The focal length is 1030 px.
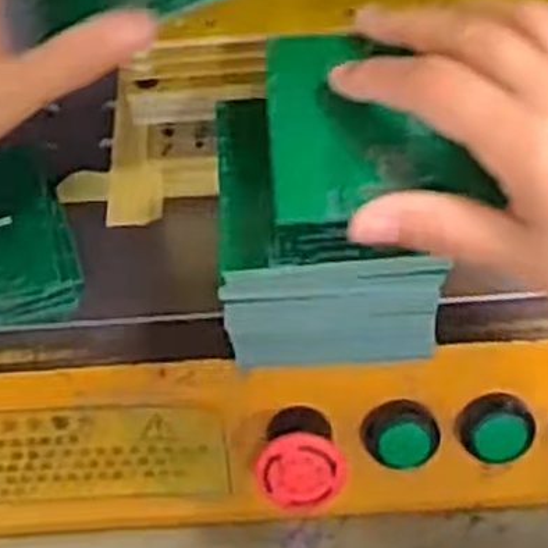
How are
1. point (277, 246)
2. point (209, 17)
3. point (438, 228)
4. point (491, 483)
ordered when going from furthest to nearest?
1. point (491, 483)
2. point (209, 17)
3. point (277, 246)
4. point (438, 228)

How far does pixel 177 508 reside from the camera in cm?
48.1

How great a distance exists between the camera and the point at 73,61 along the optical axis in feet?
1.214

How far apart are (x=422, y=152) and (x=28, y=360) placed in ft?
0.641

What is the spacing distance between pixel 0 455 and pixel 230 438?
0.102 meters

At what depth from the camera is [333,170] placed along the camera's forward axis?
35.8 cm

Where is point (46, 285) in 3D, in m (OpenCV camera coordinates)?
(-0.099, 0.005, 0.450)

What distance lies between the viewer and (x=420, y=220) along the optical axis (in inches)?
12.99

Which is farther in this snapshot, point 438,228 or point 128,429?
point 128,429

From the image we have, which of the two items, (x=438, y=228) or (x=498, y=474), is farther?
(x=498, y=474)

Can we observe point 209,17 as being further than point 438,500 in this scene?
No

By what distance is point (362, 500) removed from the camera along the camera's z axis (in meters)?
0.479

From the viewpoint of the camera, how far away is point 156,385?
1.460 feet

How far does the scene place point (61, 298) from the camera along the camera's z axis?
0.456 metres

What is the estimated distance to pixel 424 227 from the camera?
0.330 metres

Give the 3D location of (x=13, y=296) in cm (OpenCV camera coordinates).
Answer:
(-11.3, 1.0, 44.9)

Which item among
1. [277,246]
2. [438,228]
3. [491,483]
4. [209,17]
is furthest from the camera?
[491,483]

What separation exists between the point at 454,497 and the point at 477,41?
0.735ft

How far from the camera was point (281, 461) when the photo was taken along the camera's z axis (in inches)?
16.80

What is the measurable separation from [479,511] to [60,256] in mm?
224

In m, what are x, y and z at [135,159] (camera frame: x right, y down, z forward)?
(-0.066, -0.055, 0.495)

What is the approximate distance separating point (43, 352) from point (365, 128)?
177mm

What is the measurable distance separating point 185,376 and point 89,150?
136 millimetres
